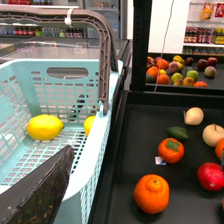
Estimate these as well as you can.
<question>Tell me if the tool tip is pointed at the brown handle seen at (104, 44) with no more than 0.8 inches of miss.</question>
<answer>no</answer>
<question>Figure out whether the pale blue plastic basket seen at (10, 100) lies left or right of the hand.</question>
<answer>left</answer>
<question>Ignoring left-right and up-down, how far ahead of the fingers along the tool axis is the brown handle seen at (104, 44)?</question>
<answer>172 millimetres</answer>
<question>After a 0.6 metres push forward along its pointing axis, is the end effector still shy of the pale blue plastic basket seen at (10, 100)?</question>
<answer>no</answer>
